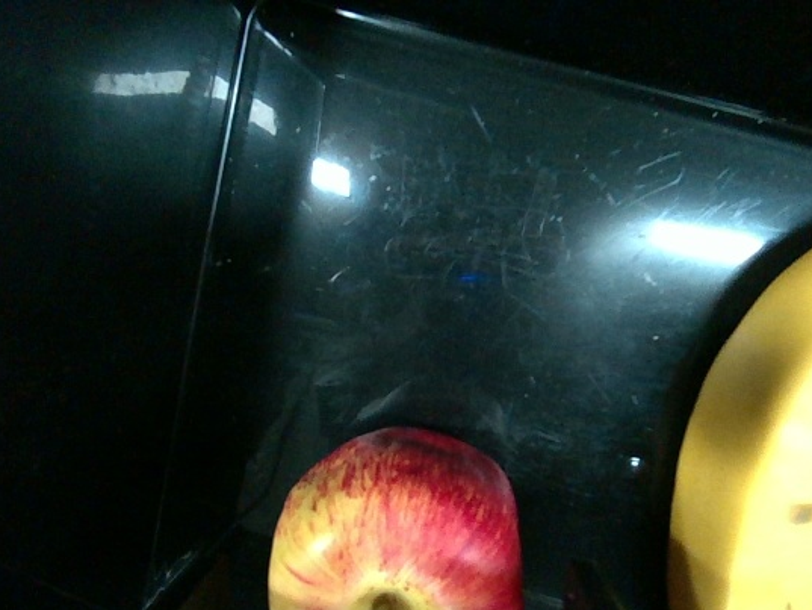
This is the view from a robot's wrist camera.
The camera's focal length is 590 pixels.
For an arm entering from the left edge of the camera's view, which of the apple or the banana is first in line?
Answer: The apple
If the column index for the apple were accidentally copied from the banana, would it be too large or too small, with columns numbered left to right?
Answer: Too large
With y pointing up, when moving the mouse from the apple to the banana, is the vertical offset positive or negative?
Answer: Positive
